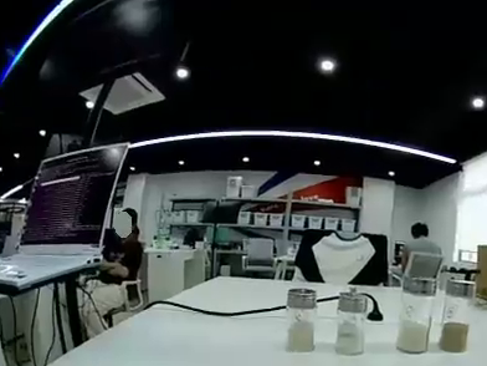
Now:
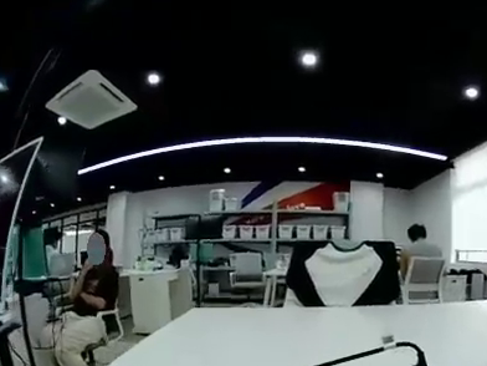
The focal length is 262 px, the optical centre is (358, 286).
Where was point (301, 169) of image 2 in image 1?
[316, 163]
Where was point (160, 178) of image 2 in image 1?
[180, 163]
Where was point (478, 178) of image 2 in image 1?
[484, 183]
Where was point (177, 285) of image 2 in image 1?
[191, 265]
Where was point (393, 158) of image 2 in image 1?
[405, 158]
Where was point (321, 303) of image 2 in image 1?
[322, 280]
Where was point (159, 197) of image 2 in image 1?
[178, 180]
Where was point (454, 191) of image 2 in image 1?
[460, 193]
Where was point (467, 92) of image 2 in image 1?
[474, 102]
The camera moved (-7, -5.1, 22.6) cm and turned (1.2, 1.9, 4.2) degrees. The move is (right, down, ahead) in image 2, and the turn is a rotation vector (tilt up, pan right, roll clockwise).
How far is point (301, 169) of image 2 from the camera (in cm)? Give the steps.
Same point in image 1: (316, 163)
Lens distortion: too large to triangulate
Depth by eye ≈ 465.3 cm
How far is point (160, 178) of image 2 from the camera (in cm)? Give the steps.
Same point in image 1: (180, 163)
Lens distortion: too large to triangulate
Depth by eye ≈ 384.2 cm
